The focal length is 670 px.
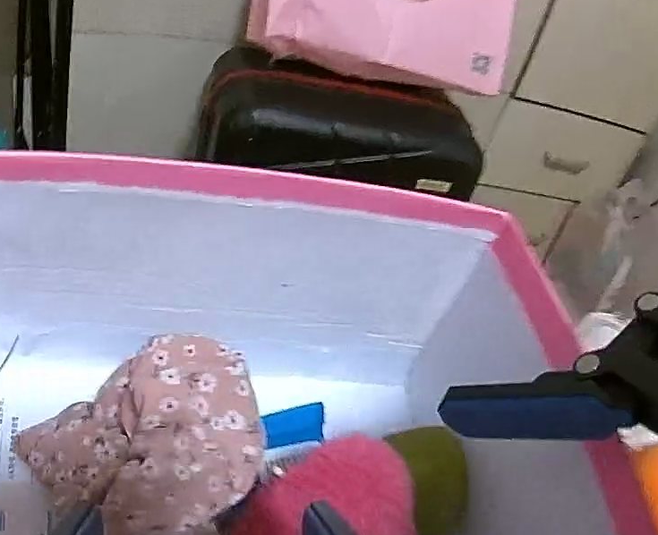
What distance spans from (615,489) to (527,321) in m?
0.07

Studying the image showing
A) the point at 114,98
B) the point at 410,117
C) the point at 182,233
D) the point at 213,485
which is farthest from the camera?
the point at 114,98

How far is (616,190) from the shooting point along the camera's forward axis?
125.0 cm

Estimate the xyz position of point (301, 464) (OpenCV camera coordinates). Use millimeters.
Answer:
(-8, 62, 206)

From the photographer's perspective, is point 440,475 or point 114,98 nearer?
point 440,475

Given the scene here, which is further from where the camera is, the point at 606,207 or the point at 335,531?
the point at 606,207

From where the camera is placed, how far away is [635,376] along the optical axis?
15.8 cm

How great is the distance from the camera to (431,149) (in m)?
0.83

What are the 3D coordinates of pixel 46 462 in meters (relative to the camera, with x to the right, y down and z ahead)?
(-0.091, 0.063, 0.197)

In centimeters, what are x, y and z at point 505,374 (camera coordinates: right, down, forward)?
(6.8, 3.8, 24.6)

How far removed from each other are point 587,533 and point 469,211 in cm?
12.4

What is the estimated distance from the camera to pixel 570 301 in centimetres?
130.8

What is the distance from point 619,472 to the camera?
0.613 feet

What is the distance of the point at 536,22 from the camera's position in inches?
38.47

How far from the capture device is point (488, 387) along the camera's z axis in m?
0.19

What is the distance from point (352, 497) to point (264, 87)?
0.66 m

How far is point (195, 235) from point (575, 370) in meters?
0.14

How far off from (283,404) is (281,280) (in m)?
0.06

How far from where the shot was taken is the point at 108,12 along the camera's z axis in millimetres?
826

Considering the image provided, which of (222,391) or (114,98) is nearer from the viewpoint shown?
(222,391)

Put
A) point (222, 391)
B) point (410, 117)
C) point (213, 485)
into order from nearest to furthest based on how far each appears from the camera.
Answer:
point (213, 485) < point (222, 391) < point (410, 117)

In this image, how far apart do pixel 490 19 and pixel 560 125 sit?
0.39m

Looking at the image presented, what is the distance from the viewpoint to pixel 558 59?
1034 millimetres
